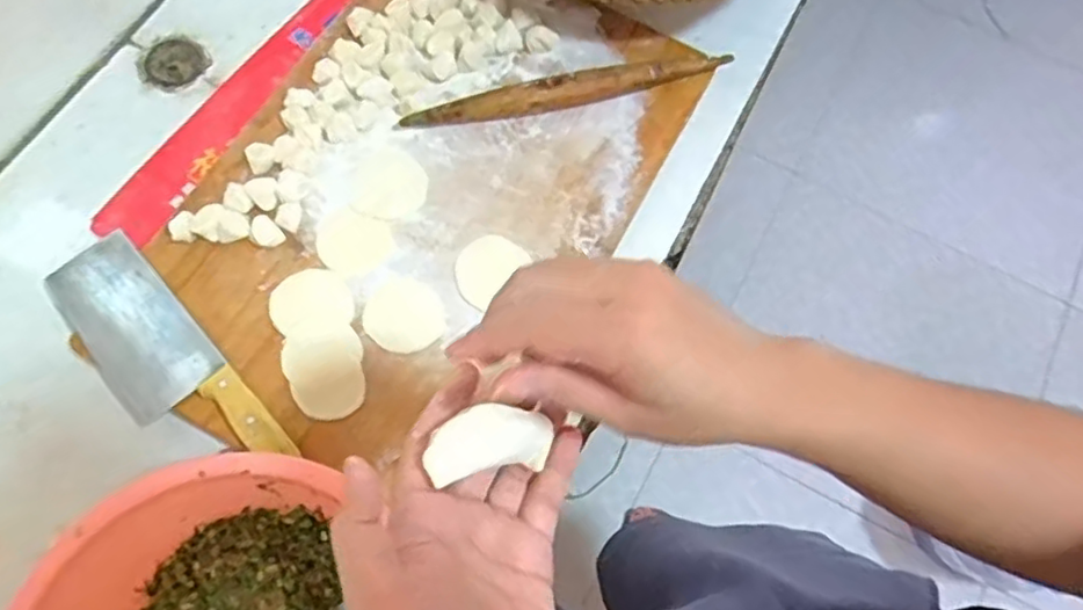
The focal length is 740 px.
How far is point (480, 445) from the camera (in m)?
0.315
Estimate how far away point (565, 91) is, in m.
0.718
